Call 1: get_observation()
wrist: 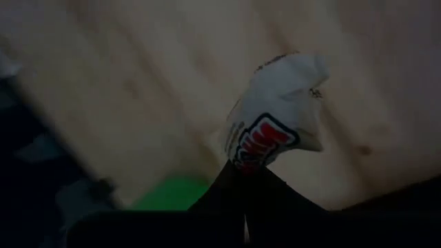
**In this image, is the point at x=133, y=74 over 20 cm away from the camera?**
yes

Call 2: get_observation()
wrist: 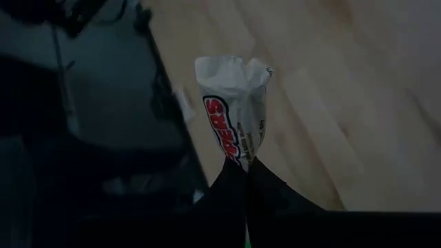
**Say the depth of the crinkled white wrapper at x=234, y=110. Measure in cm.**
8.6 cm

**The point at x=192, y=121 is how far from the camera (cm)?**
44.5 cm

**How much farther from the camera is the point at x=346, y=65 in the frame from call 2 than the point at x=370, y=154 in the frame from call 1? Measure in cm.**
8.3 cm

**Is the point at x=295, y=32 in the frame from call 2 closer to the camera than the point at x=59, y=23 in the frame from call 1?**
no

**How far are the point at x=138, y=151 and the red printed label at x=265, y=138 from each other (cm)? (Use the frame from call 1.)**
26.7 cm

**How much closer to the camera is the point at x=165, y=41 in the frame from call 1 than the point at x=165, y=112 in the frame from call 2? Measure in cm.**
17.6 cm

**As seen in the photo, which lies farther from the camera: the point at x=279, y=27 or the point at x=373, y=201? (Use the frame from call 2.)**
the point at x=279, y=27

